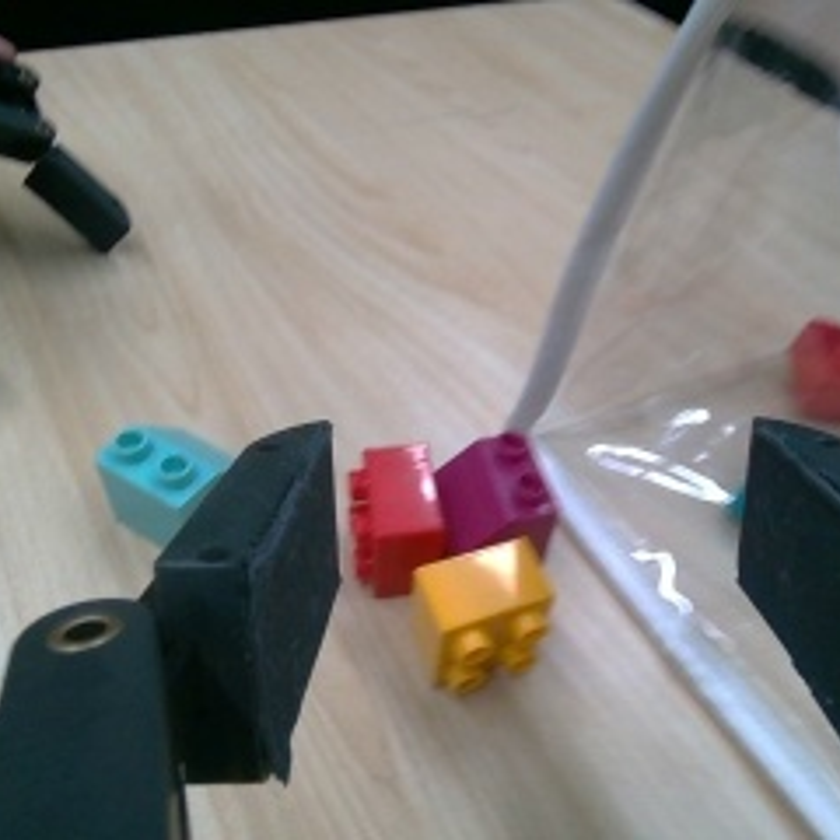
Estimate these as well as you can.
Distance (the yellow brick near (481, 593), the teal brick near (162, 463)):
9.4 cm
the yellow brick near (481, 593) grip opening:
3.7 cm
